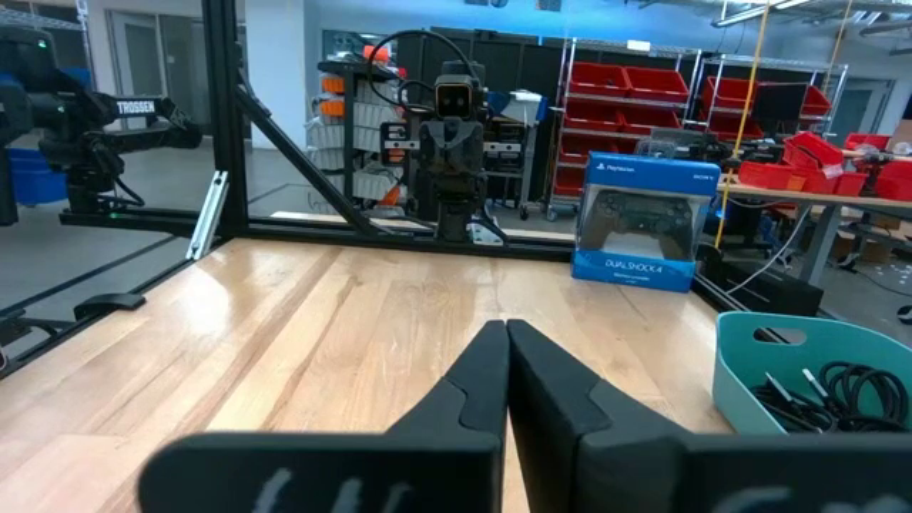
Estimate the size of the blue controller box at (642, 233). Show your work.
True span ≈ 17.7 cm
Edge pixels: (636, 284), (653, 158)
Apparent span = sqrt((653 - 636)^2 + (284 - 158)^2) = 127 px
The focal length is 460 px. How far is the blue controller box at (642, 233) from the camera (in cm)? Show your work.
Distance from the camera = focal length * true span / apparent span = 460 * 17.7 / 127 = 64.1 cm
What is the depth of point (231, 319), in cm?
48.8
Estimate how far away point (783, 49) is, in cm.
457.1
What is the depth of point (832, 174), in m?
2.206
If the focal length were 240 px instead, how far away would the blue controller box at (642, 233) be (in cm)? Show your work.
Distance from the camera = focal length * true span / apparent span = 240 * 17.7 / 127 = 33.4 cm
